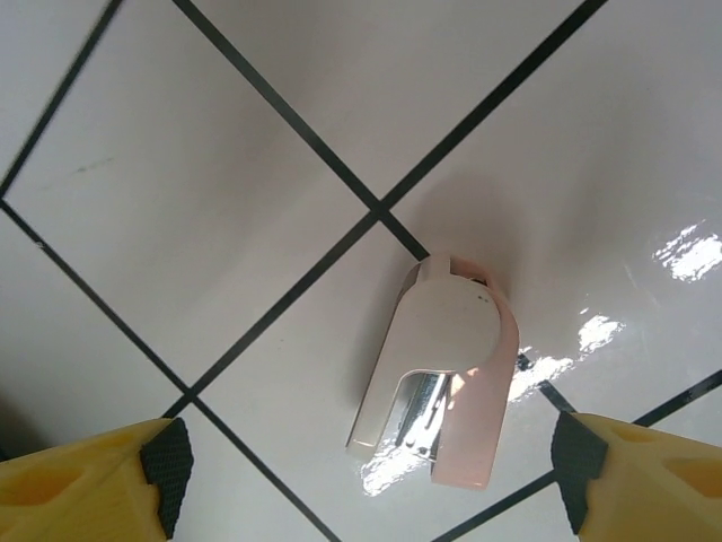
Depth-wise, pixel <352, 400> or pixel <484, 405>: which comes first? pixel <484, 405>
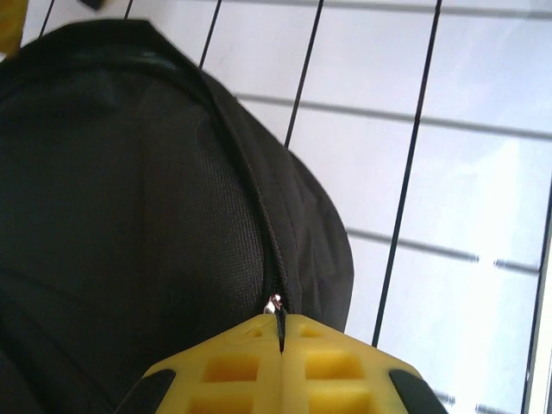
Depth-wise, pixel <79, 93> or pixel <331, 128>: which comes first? pixel <79, 93>
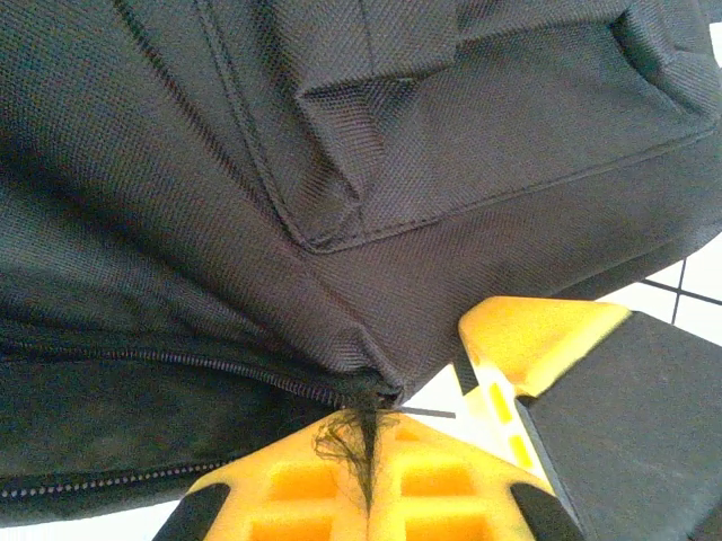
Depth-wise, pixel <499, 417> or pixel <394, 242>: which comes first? pixel <499, 417>
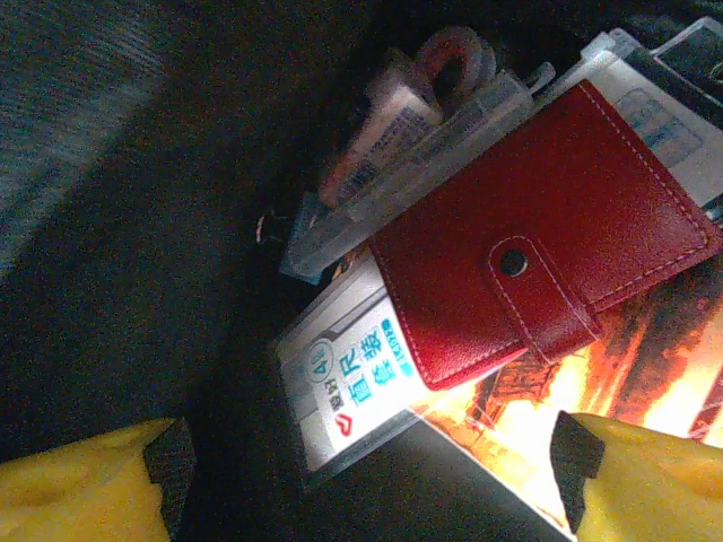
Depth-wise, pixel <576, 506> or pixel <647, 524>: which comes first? pixel <647, 524>
